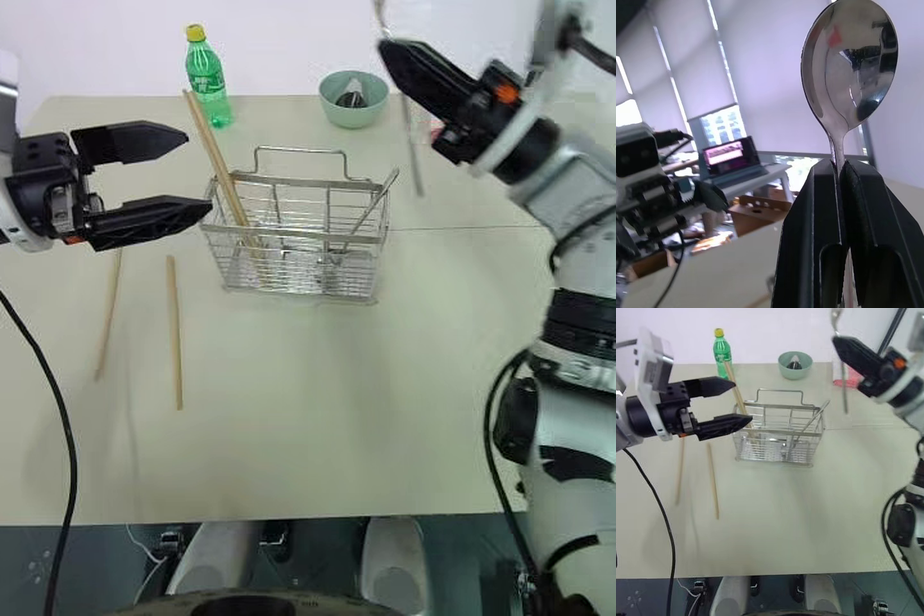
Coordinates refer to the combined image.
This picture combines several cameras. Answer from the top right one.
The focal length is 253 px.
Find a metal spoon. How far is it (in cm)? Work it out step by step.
Position in the image: (850, 64)
Edge pixels: (801, 60), (882, 101)
Apparent size = sqrt((882 - 801)^2 + (101 - 60)^2) = 91 px
Physical size: about 3.9 cm
Depth = focal length * physical size / apparent size = 253 * 3.9 / 91 = 10.8 cm
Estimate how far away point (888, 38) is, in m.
0.103
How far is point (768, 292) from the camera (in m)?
0.476
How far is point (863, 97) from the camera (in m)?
0.106
